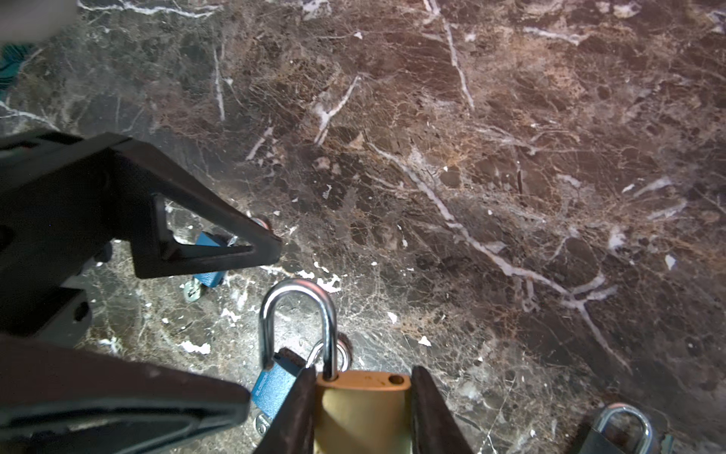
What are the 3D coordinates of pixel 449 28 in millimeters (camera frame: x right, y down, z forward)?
(78, -170, 223)

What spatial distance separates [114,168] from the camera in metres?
0.109

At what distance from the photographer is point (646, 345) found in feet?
0.524

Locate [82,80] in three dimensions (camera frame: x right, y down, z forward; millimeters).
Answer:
(-355, -186, 326)

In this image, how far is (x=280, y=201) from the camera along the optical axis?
0.234m

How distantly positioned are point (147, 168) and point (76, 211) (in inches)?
1.11

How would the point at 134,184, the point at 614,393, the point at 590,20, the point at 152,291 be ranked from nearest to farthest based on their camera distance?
the point at 134,184 → the point at 614,393 → the point at 590,20 → the point at 152,291

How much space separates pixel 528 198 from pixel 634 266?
0.074 m

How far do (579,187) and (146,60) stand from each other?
1.511ft

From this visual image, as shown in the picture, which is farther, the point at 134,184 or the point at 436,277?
the point at 436,277

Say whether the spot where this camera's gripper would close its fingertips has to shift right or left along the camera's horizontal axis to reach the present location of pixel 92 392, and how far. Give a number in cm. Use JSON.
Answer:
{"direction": "left", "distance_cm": 5.8}

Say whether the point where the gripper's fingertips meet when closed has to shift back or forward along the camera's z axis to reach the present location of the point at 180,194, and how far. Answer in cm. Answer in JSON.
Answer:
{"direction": "forward", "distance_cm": 2.2}

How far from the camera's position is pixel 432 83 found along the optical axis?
21.8 centimetres

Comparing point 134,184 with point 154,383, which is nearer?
point 154,383

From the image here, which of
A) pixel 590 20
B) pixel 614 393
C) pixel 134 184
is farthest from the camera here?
pixel 590 20

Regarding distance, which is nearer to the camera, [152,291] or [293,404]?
[293,404]

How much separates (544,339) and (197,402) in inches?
7.86

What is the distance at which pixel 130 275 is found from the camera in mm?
260

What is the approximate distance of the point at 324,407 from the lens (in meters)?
0.083

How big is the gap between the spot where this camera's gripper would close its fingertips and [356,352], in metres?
0.110

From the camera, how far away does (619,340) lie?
0.535 feet

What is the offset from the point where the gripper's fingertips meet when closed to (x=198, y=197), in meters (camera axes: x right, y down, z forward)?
(-0.074, -0.067, 0.024)

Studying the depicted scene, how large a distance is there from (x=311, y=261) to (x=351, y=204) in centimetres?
5.7

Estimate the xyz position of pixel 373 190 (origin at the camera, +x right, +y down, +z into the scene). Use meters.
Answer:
(0.011, -0.036, 0.216)

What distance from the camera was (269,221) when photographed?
234mm

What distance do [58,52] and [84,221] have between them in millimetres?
446

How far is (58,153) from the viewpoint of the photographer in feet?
0.313
